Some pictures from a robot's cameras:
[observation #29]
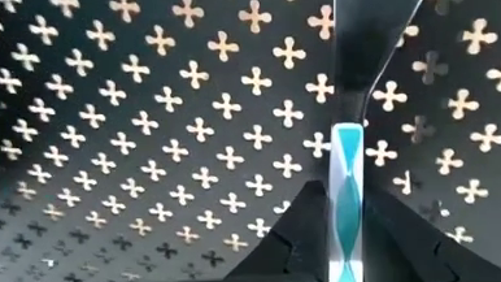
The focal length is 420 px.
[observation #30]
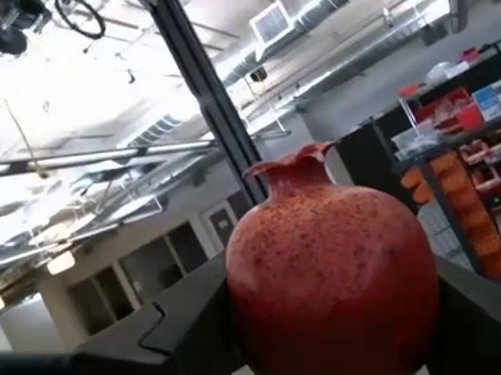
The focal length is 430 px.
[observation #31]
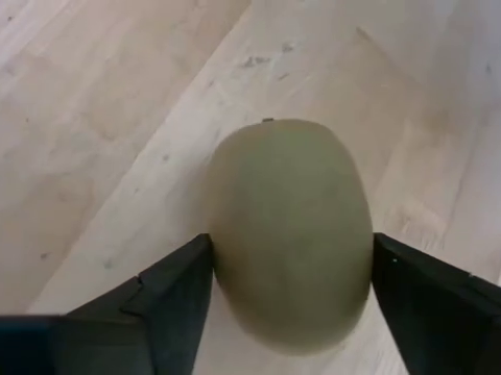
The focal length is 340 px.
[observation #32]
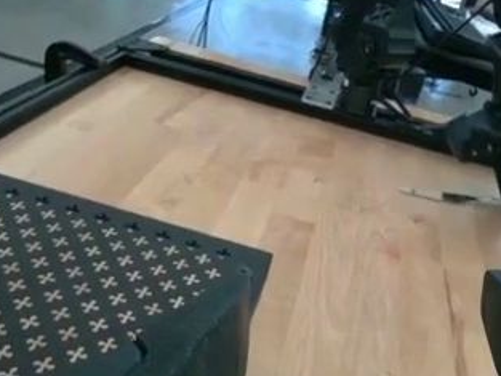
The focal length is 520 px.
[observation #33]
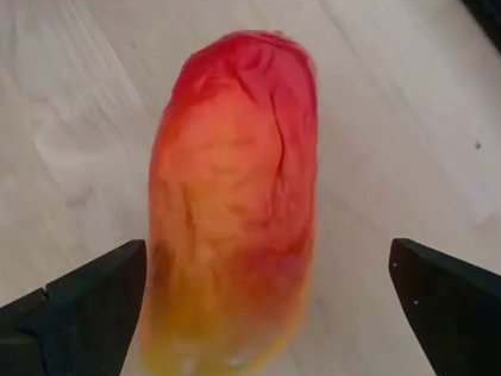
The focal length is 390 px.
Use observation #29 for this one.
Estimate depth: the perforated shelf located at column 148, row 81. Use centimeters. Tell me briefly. About 11.6 centimetres.
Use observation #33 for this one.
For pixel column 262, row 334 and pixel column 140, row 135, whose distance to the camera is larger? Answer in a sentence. Pixel column 140, row 135 is the farther one.
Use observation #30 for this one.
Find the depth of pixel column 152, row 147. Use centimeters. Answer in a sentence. That's 454.3 centimetres.
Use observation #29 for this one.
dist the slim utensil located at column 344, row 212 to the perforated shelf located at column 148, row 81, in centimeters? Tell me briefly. Around 6.2 centimetres, point to point.
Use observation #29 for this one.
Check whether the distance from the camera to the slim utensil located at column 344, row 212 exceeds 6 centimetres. Yes.
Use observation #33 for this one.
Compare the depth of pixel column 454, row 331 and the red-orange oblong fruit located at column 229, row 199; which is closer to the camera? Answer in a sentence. Pixel column 454, row 331 is in front.
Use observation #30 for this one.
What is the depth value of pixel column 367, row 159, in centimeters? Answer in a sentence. The depth is 447.7 centimetres.
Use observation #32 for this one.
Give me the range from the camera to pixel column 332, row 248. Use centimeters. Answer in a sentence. Pixel column 332, row 248 sits about 51.6 centimetres away.
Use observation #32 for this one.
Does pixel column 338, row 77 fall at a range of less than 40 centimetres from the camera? No.
